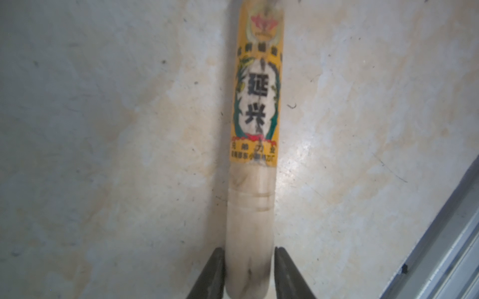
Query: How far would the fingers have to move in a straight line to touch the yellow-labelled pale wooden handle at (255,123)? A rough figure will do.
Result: 7 centimeters
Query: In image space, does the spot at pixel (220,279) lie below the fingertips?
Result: yes
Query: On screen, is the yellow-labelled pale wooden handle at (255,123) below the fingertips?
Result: no
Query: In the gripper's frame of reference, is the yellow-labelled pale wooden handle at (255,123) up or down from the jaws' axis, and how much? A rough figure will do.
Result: up 7 centimeters
